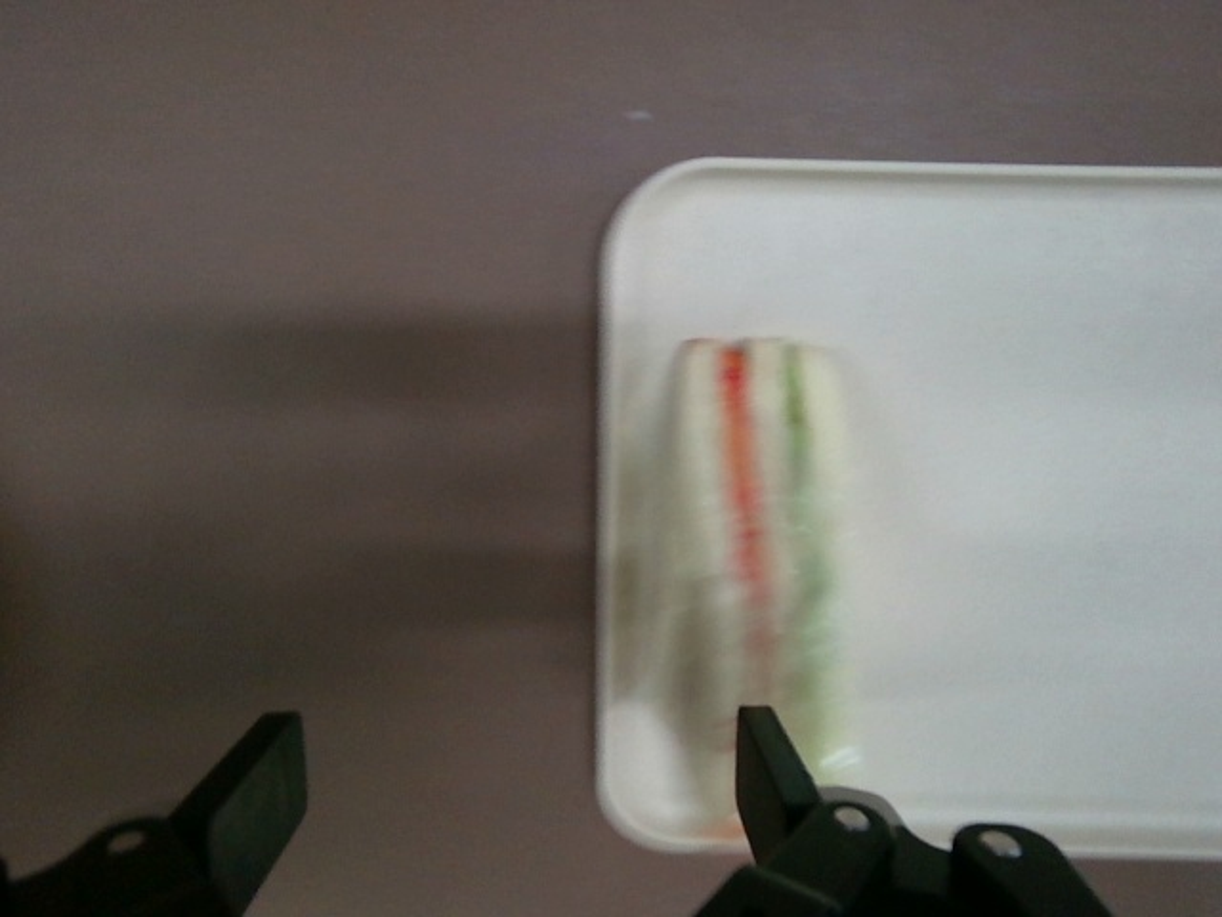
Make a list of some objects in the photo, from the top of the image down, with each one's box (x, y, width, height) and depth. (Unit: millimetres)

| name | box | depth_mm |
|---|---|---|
| white tray | [598, 159, 624, 699] | 261 |
| wrapped sandwich | [653, 340, 202, 483] | 263 |

